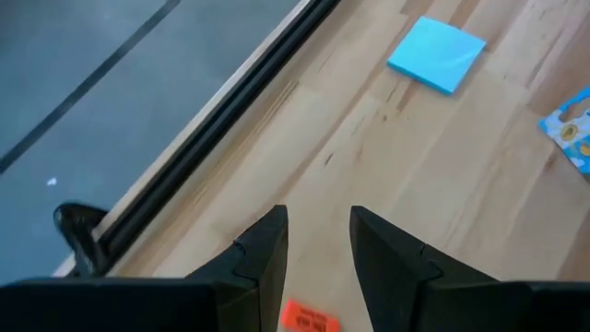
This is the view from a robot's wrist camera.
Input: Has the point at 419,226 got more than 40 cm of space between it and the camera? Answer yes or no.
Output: no
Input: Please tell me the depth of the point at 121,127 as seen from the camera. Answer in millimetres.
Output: 1493 mm
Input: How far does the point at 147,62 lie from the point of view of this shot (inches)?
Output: 64.1 in
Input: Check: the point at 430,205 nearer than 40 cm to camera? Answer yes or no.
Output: yes
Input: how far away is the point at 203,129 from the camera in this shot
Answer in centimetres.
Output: 31.9 cm
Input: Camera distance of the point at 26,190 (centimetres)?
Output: 142.8 cm
